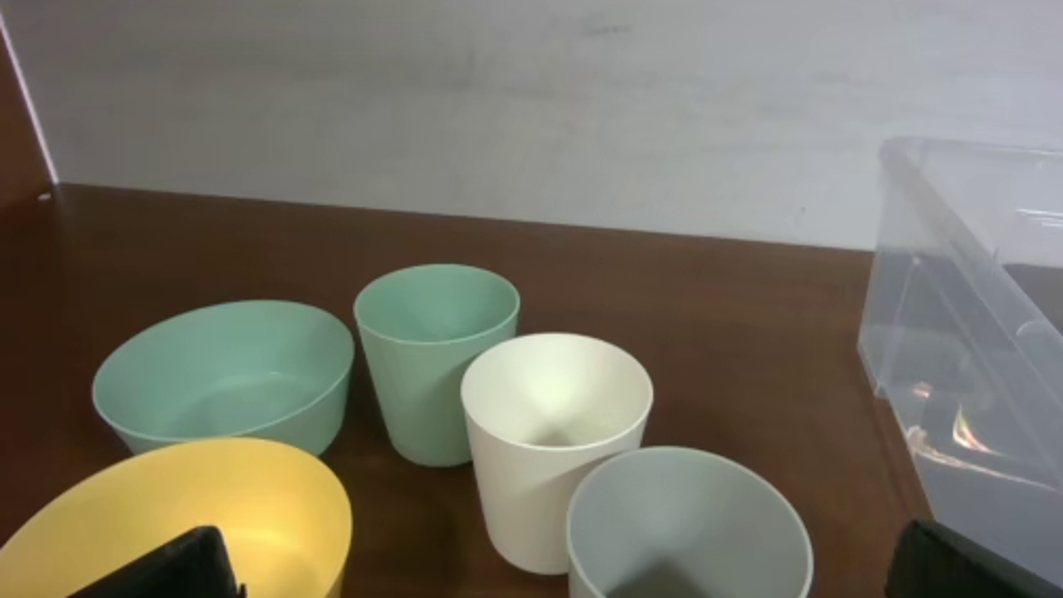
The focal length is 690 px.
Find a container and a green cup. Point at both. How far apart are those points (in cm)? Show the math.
Container: pixel (1040, 423), depth ≈ 21.2 cm
Green cup: pixel (434, 313), depth ≈ 37.1 cm
Offset across the image ≈ 22.3 cm
Depth offset = 37.1 - 21.2 = 15.9 cm
Total distance = √(offset across the image² + depth offset²) = √(22.3² + 15.9²) = 27.4 cm
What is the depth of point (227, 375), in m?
0.393
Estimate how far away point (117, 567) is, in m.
0.266
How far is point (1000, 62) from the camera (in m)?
0.524
